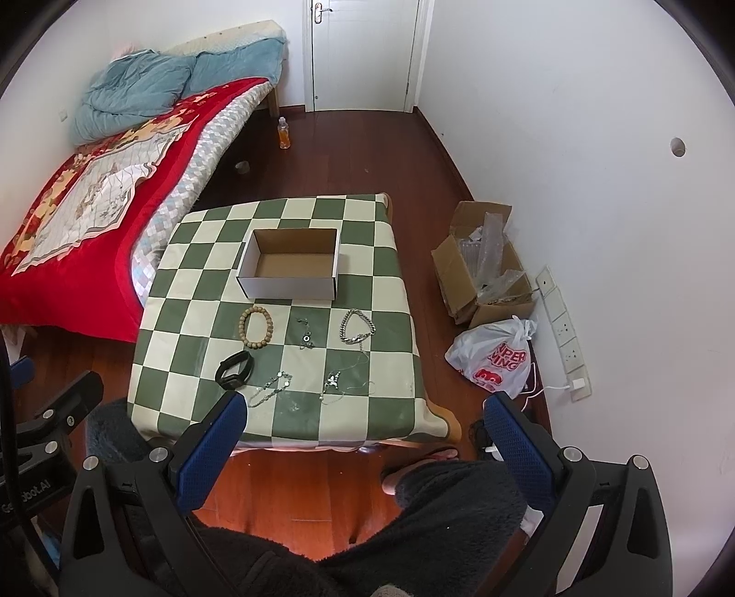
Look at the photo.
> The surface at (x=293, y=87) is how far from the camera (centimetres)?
Its depth is about 177.5 centimetres.
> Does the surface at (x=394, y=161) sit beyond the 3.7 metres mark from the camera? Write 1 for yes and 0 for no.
0
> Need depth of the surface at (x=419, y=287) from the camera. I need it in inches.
Roughly 44.1 inches from the viewpoint.
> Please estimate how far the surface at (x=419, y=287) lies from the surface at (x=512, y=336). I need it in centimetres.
Looks like 45.4 centimetres.
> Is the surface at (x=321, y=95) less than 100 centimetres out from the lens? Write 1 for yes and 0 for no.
0
